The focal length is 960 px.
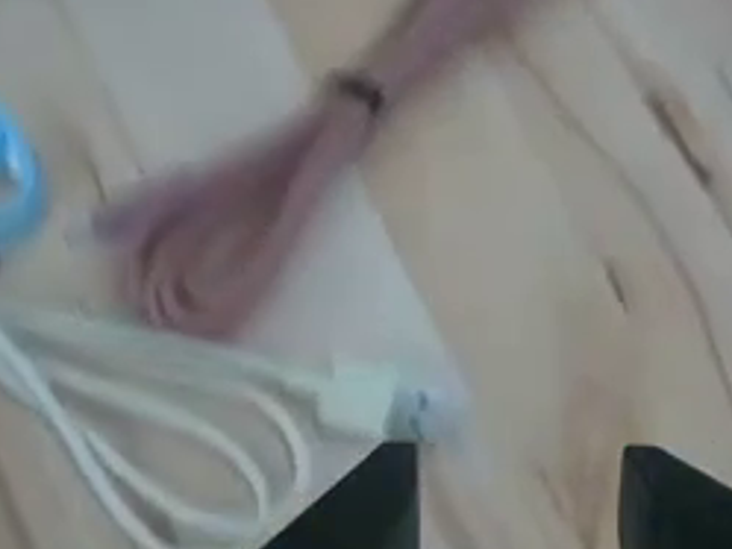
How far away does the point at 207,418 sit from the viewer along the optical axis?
210 mm

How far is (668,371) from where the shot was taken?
0.225 meters

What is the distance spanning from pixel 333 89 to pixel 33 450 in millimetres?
103

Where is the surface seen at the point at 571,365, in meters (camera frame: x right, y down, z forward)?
(0.048, 0.021, 0.223)

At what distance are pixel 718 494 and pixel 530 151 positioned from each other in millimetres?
158

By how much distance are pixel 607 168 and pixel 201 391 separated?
0.368 feet

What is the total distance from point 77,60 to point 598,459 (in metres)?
0.152

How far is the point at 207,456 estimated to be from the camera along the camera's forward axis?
0.683 ft

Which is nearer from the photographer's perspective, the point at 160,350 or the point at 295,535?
the point at 295,535

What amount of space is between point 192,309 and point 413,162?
6.3 cm

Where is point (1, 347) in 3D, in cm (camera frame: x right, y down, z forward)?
(-7.5, 1.6, 20.7)

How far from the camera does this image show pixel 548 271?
0.229 m

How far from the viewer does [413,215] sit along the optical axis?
0.755 feet

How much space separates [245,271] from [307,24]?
0.067 meters

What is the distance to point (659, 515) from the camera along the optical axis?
8.7cm

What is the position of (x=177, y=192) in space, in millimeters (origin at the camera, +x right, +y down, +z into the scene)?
(-41, -18, 217)

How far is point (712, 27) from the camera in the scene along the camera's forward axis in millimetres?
255

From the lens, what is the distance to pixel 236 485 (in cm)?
20.7

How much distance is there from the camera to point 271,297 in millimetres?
221
